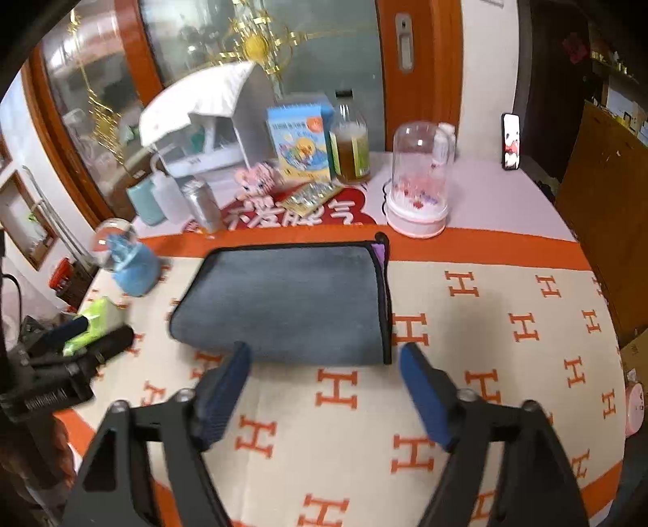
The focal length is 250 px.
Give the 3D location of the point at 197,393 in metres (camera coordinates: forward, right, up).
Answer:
(0.077, -0.048, -0.043)

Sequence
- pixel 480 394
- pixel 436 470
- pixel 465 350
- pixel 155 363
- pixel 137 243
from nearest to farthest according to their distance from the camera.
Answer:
1. pixel 436 470
2. pixel 480 394
3. pixel 465 350
4. pixel 155 363
5. pixel 137 243

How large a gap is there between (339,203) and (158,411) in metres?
0.45

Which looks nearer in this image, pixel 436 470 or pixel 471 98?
pixel 436 470

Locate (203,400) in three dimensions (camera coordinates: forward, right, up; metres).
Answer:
(0.074, -0.044, -0.044)

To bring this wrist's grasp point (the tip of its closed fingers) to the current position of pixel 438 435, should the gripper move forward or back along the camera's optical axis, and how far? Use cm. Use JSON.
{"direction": "back", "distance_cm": 6.1}

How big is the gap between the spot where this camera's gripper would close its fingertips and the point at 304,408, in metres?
0.17

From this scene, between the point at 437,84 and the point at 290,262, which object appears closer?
the point at 290,262

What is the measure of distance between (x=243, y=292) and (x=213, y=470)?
0.25 m

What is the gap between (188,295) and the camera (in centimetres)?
34.3

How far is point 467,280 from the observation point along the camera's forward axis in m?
0.32

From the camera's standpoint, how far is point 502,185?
45.3 cm

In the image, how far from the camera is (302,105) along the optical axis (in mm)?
395

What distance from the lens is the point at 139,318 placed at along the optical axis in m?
0.36

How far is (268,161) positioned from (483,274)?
1.814ft

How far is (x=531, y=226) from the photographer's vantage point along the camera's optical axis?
1.202ft

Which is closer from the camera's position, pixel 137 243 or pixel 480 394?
pixel 480 394

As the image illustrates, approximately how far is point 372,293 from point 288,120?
376mm

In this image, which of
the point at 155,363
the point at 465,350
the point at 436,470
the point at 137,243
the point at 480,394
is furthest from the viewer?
the point at 137,243

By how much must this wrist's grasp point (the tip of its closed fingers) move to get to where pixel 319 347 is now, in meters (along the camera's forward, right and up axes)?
(0.140, -0.008, -0.039)

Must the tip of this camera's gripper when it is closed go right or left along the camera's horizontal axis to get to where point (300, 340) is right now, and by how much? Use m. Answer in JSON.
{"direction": "left", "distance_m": 0.030}

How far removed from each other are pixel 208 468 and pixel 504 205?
2.225 ft

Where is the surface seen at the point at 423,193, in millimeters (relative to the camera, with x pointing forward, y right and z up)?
(341, 150, 130)

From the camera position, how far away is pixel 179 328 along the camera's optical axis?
0.981ft

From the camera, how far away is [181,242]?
461mm

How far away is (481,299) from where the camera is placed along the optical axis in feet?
0.98

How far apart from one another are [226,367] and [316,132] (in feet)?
1.52
